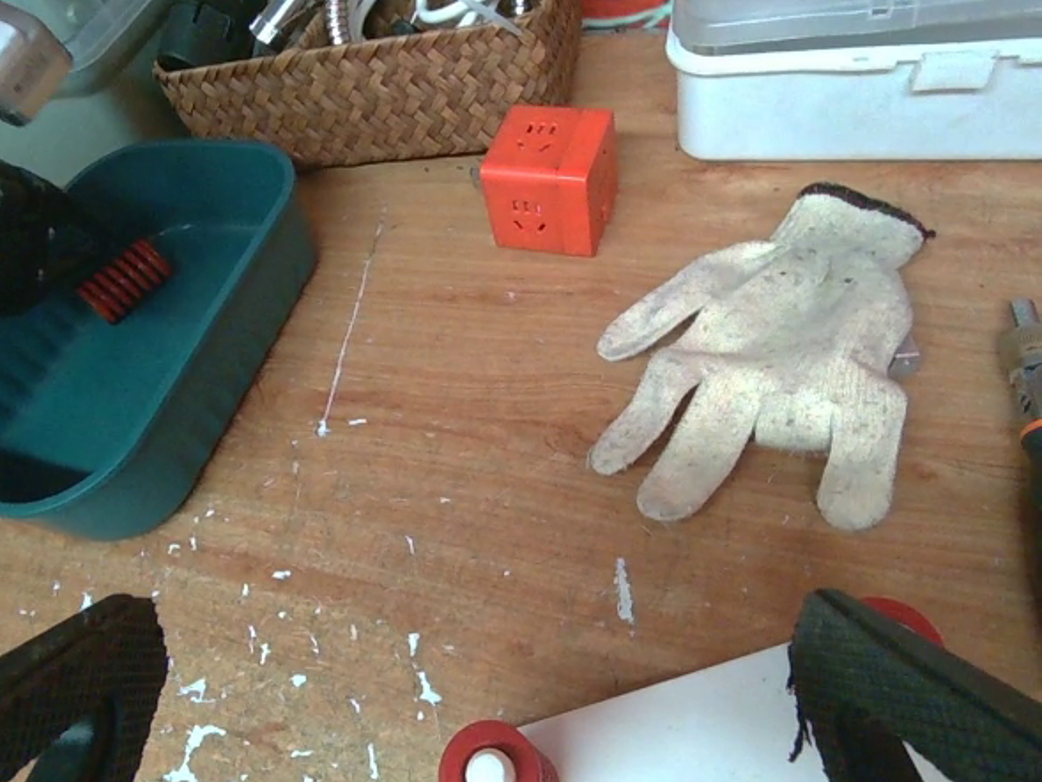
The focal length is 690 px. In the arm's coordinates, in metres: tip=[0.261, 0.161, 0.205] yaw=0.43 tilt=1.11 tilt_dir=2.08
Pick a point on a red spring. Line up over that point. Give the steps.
Red spring: pixel (124, 283)
Going straight down, the gripper lands at: (574, 780)
Gap right in the image ≈ -0.253 m
Gap up in the image ≈ 0.271 m
Image right, in the arm's axes = (cos(yaw), sin(yaw)) = (cos(0.43), sin(0.43)) = (0.909, 0.417)
Image up, in the arm's axes = (-sin(yaw), cos(yaw)) = (-0.417, 0.909)
Move = gap right · image right + gap up · image up = -0.253 · (0.909, 0.417) + 0.271 · (-0.417, 0.909) = (-0.343, 0.141) m
New position = tip + move = (0.261, 0.161) + (-0.343, 0.141) = (-0.082, 0.302) m
Length of the move = √((-0.343)² + 0.141²) = 0.371 m
Already lined up (within 0.02 m)? 0.371 ≥ 0.02, so no
